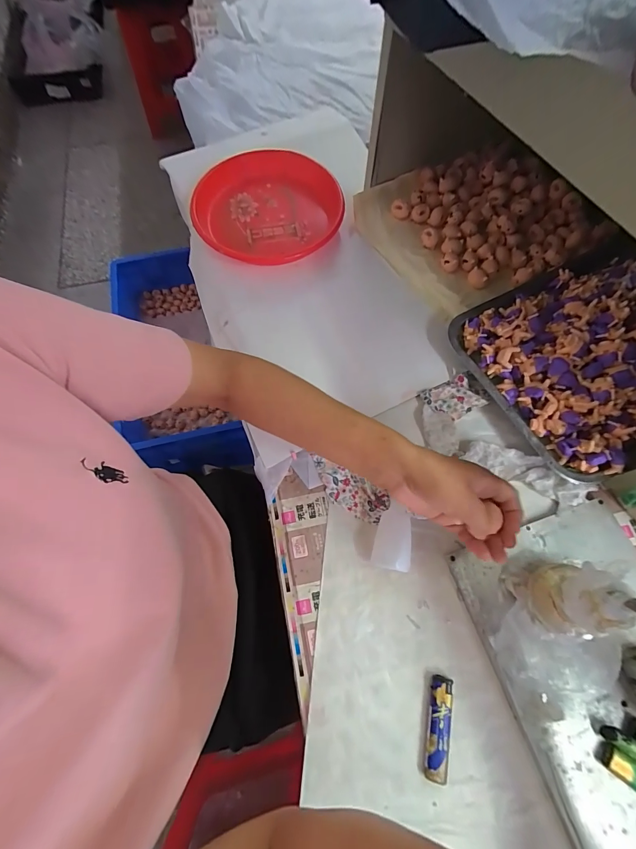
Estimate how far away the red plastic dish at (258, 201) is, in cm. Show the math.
Endpoints: (190, 207), (344, 207)
True span ≈ 26.1 cm
Apparent span = 344 - 190 = 154 px
Focal length ≈ 350 px
Distance = focal length · true span / apparent span = 350 · 26.1 / 154 = 59.3 cm
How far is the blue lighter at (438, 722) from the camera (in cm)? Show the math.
Endpoints: (442, 675), (434, 782)
True span ≈ 10.3 cm
Apparent span = √((442 - 434)² + (782 - 675)²) = 107 px
Distance = focal length · true span / apparent span = 350 · 10.3 / 107 = 33.7 cm
